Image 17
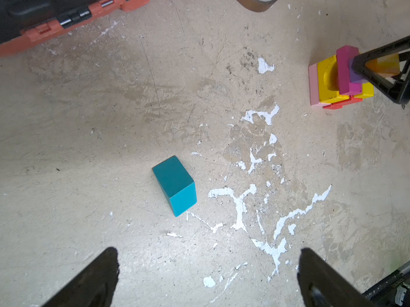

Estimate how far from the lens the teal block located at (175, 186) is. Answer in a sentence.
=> From where the picture was taken, the teal block located at (175, 186) is about 19.8 cm away.
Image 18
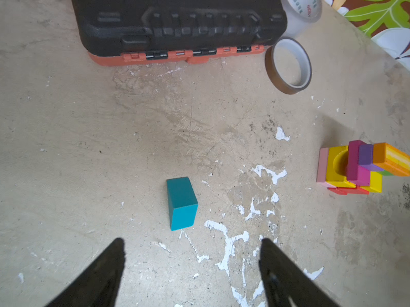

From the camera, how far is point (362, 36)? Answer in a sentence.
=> In camera coordinates, point (362, 36) has a depth of 44.5 cm.
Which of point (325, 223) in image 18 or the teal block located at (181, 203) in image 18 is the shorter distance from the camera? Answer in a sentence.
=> Between point (325, 223) in image 18 and the teal block located at (181, 203) in image 18, the one closer to the camera is the teal block located at (181, 203) in image 18.
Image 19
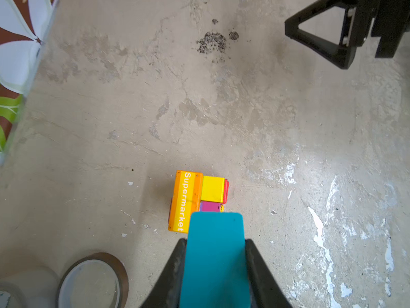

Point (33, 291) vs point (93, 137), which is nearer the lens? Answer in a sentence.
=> Depth-wise, of point (33, 291) and point (93, 137), the nearer is point (33, 291).
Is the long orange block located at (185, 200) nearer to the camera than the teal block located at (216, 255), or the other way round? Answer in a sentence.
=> Between the teal block located at (216, 255) and the long orange block located at (185, 200), the one that comes first in depth is the teal block.
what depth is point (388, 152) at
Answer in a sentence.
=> In this image, the depth of point (388, 152) is roughly 25.2 cm.
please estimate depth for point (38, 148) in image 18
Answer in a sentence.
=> The camera is separated from point (38, 148) in image 18 by 16.5 cm.
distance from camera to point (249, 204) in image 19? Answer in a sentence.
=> The camera is separated from point (249, 204) in image 19 by 25.9 cm.
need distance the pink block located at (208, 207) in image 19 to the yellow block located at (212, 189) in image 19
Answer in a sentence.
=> The pink block located at (208, 207) in image 19 and the yellow block located at (212, 189) in image 19 are 2.0 cm apart.
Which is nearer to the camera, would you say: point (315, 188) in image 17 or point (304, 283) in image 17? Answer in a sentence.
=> Between point (315, 188) in image 17 and point (304, 283) in image 17, the lens is nearest to point (304, 283) in image 17.
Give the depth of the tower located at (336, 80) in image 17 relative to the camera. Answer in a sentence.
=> By my estimate, the tower located at (336, 80) in image 17 is 28.2 cm from the camera.
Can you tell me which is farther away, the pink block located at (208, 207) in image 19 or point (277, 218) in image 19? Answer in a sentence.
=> Seen from the camera, of the pink block located at (208, 207) in image 19 and point (277, 218) in image 19 the further one is point (277, 218) in image 19.
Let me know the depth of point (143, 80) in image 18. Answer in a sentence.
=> Seen from the camera, point (143, 80) in image 18 lies at a depth of 21.6 cm.
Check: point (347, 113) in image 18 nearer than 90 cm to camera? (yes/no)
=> Yes
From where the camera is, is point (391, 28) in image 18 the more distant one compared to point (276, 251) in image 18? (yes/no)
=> Yes
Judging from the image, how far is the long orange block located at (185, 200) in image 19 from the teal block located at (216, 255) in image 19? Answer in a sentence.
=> The 3D distance between the long orange block located at (185, 200) in image 19 and the teal block located at (216, 255) in image 19 comes to 12.0 cm.
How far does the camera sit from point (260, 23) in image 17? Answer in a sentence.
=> Point (260, 23) in image 17 appears at a camera distance of 27.6 cm.
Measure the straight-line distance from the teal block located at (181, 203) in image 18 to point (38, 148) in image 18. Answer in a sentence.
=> Between the teal block located at (181, 203) in image 18 and point (38, 148) in image 18, the distance is 15.8 cm.
